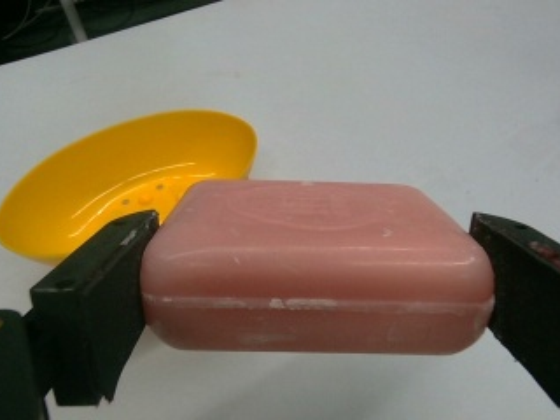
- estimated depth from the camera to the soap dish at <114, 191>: 20.9 centimetres
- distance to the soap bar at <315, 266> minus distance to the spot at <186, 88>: -23.5 centimetres
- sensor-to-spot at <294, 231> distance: 8.2 centimetres
